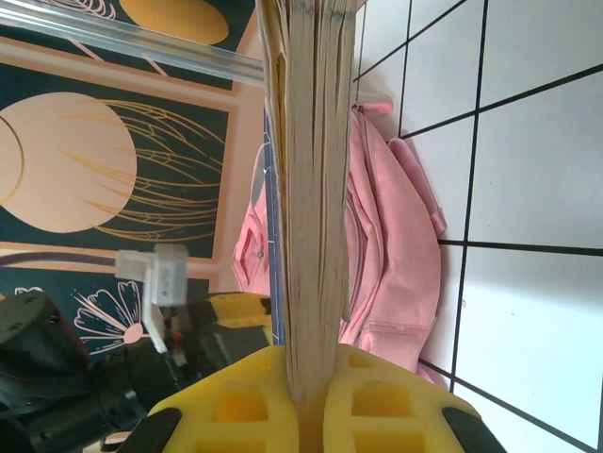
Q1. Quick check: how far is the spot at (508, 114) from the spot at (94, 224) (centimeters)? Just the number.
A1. 69.3

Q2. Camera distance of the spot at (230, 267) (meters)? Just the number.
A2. 0.778

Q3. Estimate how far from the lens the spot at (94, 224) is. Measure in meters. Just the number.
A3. 0.694

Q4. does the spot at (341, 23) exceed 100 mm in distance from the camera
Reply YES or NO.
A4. NO

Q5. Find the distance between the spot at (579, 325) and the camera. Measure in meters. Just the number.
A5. 0.196

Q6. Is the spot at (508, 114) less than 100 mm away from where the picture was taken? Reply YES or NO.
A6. NO

